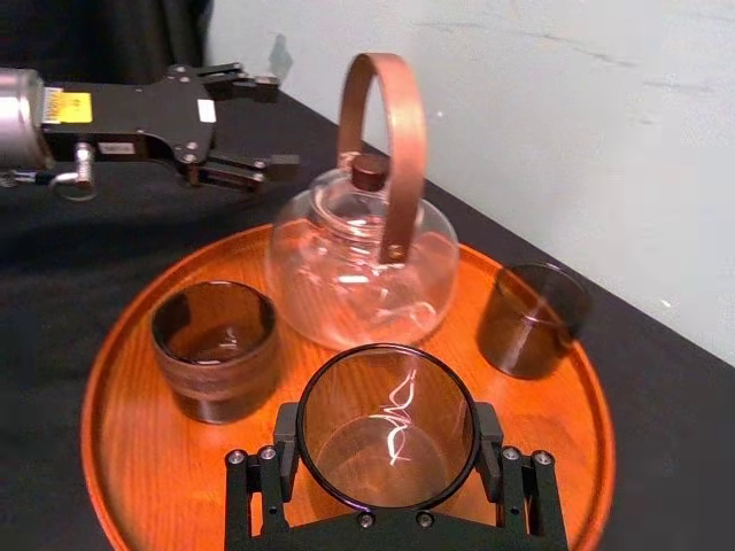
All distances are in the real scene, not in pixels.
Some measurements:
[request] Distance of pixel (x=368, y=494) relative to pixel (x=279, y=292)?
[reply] ~16.1 cm
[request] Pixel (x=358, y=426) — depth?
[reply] ~20.1 cm
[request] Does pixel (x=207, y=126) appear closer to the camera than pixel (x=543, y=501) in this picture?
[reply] no
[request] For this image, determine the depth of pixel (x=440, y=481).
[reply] ~18.3 cm
